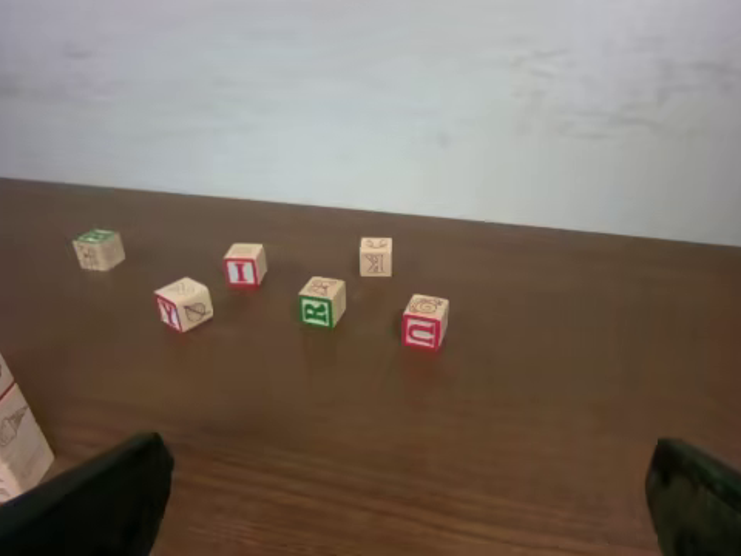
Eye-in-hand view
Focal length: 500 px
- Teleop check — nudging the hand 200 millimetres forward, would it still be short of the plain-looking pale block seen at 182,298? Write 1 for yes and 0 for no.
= 1
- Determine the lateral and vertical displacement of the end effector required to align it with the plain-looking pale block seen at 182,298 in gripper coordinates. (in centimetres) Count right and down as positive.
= (-18.0, 11.0)
